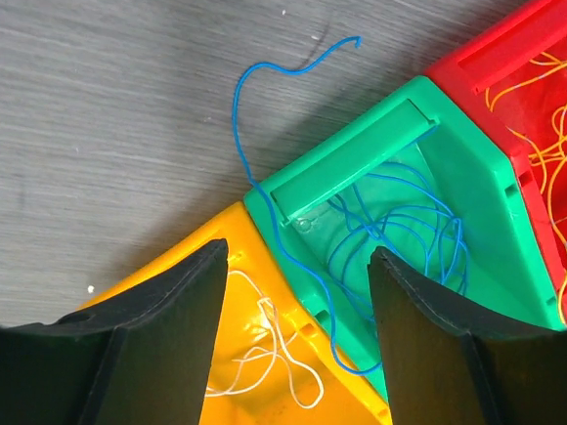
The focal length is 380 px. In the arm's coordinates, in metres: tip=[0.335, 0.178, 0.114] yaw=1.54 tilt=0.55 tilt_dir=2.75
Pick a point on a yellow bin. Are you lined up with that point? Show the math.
Yellow bin: at (351, 411)
Where the gripper would land: (274, 201)
Gap right in the picture ≈ 0.050 m
Gap up in the picture ≈ -0.157 m
Picture right, in the arm's axes = (cos(yaw), sin(yaw)) = (cos(1.54), sin(1.54)) = (0.031, 1.000)
Picture up, in the arm's axes = (-sin(yaw), cos(yaw)) = (-1.000, 0.031)
Move = gap right × picture right + gap up × picture up = 0.050 × (0.031, 1.000) + (-0.157) × (-1.000, 0.031) = (0.159, 0.045) m
Target = tip + move = (0.335, 0.178) + (0.159, 0.045) = (0.494, 0.223) m
Distance to move = √(0.159² + 0.045²) = 0.165 m
Lined up (within 0.02 m)? 0.165 ≥ 0.02, so no
